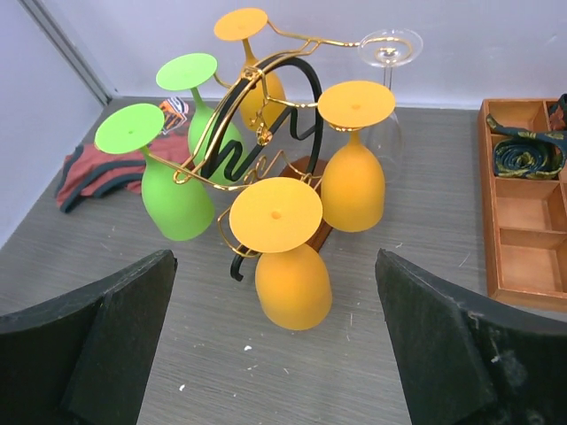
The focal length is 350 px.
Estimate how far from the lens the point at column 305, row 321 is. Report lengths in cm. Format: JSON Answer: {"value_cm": 36.7}
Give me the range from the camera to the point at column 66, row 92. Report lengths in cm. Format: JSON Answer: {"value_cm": 86.2}
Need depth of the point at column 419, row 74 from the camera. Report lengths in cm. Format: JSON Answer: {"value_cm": 64.6}
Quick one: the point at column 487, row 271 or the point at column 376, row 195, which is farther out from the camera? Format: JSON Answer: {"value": "point at column 487, row 271"}
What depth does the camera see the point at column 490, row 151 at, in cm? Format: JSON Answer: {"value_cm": 53.0}
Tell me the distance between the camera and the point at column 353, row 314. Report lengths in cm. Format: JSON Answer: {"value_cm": 49.2}
